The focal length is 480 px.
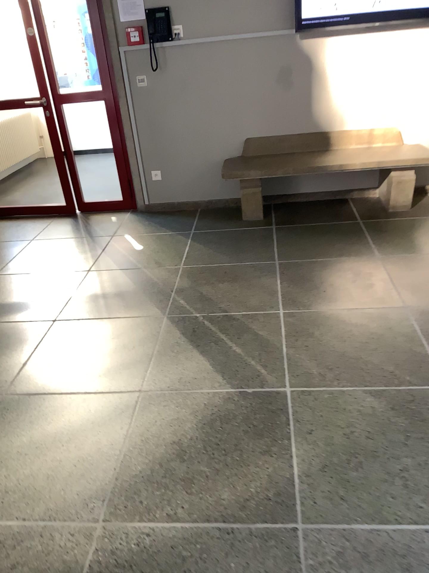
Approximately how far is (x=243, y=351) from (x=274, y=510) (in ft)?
3.08

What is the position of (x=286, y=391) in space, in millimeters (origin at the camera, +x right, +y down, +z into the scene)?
(321, 485, 2170)

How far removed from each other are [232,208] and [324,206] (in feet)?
2.70

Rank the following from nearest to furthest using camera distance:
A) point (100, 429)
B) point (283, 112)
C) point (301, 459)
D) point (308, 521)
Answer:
point (308, 521) < point (301, 459) < point (100, 429) < point (283, 112)

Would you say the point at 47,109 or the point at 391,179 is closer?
the point at 391,179

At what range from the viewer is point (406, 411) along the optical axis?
199cm

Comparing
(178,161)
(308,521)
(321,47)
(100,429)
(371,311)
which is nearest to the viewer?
(308,521)

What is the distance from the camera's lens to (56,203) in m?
4.93

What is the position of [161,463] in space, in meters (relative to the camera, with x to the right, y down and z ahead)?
(-0.21, 0.70, 1.87)

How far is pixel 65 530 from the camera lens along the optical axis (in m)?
1.65

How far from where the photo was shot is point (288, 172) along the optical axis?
155 inches

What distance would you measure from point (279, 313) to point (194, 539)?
144cm

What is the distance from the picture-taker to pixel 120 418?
212cm

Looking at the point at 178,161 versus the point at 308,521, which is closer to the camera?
the point at 308,521

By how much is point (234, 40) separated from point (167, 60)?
58 centimetres

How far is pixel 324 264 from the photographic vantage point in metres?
3.28

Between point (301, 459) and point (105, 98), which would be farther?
point (105, 98)

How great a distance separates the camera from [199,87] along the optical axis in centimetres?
410

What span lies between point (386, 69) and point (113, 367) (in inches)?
128

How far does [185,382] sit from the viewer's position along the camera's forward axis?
90.4 inches

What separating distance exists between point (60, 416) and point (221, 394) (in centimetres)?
74

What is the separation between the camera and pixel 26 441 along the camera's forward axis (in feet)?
6.70

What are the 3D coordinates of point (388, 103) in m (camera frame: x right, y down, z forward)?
(1.46, -1.53, 4.02)
